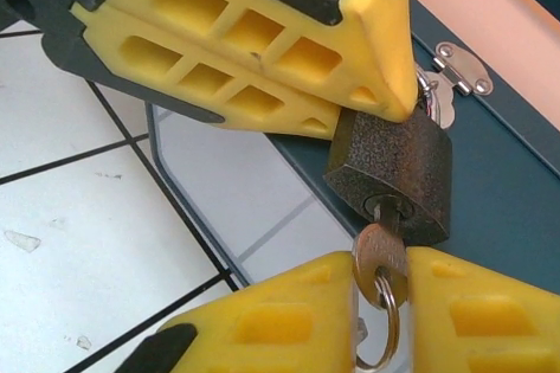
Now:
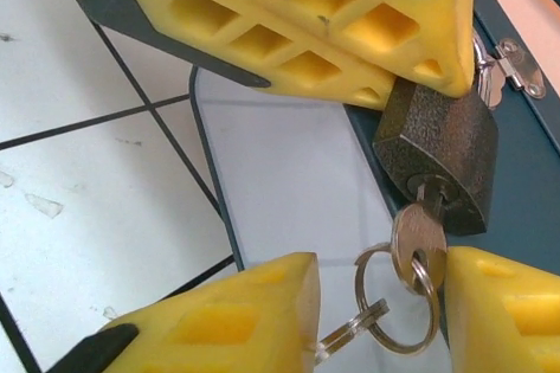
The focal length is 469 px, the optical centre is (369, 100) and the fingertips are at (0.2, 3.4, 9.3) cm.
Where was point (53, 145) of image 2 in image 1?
[34, 182]
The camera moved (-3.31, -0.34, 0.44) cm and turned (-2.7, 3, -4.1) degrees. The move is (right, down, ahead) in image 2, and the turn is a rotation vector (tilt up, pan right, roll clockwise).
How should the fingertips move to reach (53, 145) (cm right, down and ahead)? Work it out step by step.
Match in image 1: (34, 182)
Lens distortion: small
Corrected for the turn = (34, 182) rotated by (2.7, -3, 4.1) degrees = (-7, 136)
Parallax in x = -7 - 53 = -60 px
Pixels from centre = -7 - 369 = -376 px
Depth = (focal length * move right - pixels from centre * move ahead) / parallax = (469 * (-3.31) - (-376) * 0.44) / (-60) = (-1552.39 - (-165.44)) / (-60) = -1386.95 / (-60) = 23.1 cm
Right of the camera = (x - centre x) * depth / focal length = (53 - 369) * 23.1 / 469 = -15.6 cm
Down from the camera = (y - centre y) * depth / focal length = (145 - 100) * 23.1 / 469 = 2.2 cm
Offset = (right, down, depth) - fingertips = (-15.6, 2.2, 23.1) - (0.2, 3.4, 9.3) = (-15.8, -1.2, 13.8) cm
Between the fingers? no
